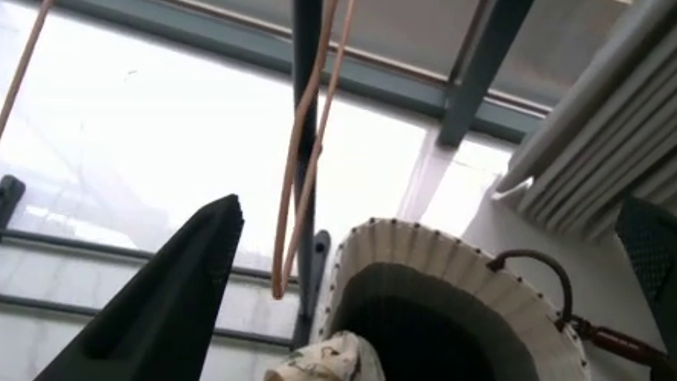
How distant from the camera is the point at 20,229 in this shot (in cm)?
119.0

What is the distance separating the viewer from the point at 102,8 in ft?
4.63

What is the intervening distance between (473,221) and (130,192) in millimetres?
852

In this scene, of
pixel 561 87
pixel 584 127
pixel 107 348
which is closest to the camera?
pixel 107 348

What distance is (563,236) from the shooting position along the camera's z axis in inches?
49.88

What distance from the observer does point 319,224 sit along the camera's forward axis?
4.054 feet

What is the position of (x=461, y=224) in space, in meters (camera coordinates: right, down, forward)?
(0.321, 0.088, 1.264)

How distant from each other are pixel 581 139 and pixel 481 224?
0.36 meters

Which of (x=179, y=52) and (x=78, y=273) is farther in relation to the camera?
(x=179, y=52)

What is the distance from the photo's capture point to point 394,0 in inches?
47.87

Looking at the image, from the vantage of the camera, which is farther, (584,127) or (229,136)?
(229,136)

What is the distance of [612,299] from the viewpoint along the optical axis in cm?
120.0

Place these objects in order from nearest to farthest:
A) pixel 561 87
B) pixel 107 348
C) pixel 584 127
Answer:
pixel 107 348 → pixel 584 127 → pixel 561 87

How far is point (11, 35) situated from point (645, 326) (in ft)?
5.95

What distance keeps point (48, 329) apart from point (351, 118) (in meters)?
0.87

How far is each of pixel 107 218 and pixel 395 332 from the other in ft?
2.37

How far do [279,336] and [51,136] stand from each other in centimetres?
75.1

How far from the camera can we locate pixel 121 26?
1445mm

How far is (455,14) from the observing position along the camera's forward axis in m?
1.20

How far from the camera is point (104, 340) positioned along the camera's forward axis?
131 mm

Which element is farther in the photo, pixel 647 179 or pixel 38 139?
pixel 38 139

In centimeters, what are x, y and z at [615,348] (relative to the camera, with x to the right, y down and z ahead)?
(62.0, 35.3, 103.2)

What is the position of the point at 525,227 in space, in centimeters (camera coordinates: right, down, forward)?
(49.8, 9.8, 127.3)
